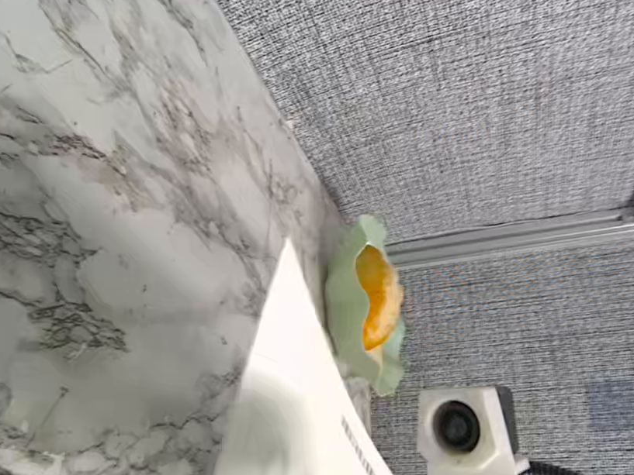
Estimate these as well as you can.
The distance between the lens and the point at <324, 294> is 62.7 centimeters.
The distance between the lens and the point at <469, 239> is 86.8 centimeters.
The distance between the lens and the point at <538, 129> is 65.7 centimeters.
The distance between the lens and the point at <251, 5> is 51.0 centimeters.
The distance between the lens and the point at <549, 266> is 84.4 centimeters.
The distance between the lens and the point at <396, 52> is 56.1 centimeters.
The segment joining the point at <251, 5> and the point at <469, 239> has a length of 52.5 centimeters.
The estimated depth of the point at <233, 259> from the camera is 43.0 centimeters.
